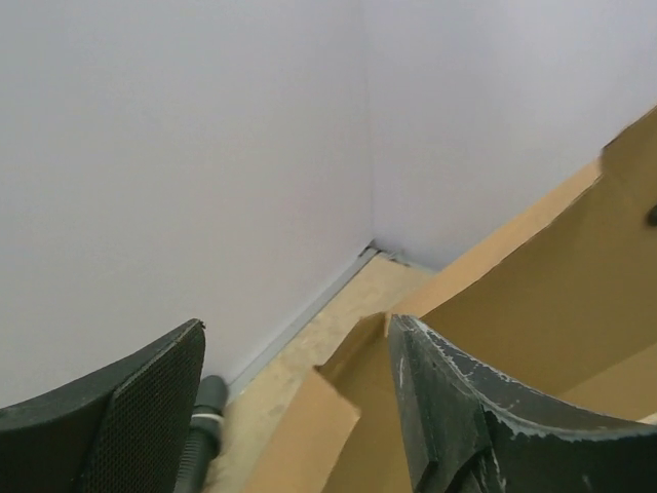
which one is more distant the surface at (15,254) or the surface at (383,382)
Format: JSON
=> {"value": "surface at (15,254)"}
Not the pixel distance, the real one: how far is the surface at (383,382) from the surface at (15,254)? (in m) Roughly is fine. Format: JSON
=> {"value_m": 0.37}
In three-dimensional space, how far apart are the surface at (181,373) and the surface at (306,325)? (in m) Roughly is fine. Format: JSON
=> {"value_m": 0.70}
